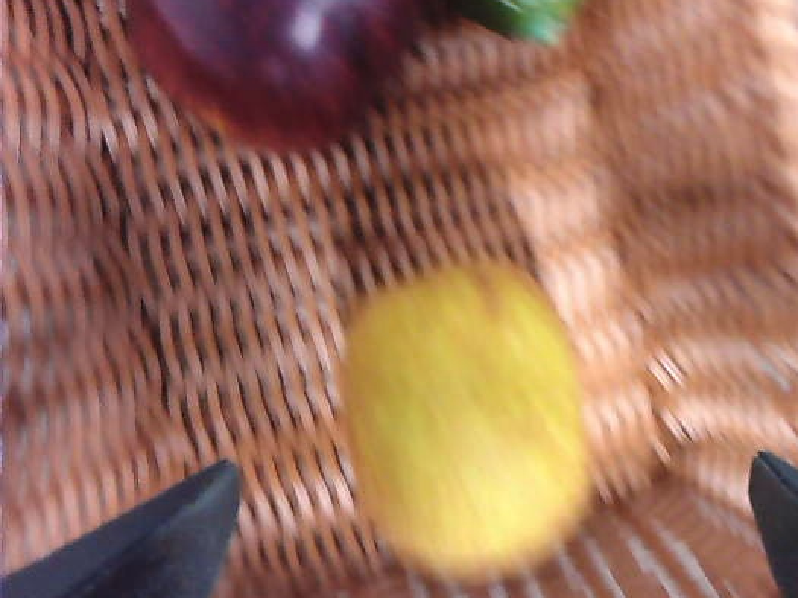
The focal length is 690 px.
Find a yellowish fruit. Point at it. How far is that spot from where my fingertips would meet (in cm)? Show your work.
Where the fingertips would meet: at (503, 475), depth ≈ 12.3 cm
Yellowish fruit: at (464, 417), depth ≈ 14.4 cm
Ahead = object depth - fingertip depth = 14.4 - 12.3 = 2.1 cm
Right of the fingertips ≈ -0.8 cm
Down from the fingertips ≈ -0.7 cm
Straight-line distance = sqrt(ahead^2 + right^2 + down^2) = sqrt(2.1^2 + (-0.8)^2 + (-0.7)^2) = 2.4 cm
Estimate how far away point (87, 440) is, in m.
0.16
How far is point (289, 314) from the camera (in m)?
0.19
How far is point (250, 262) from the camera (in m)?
0.18
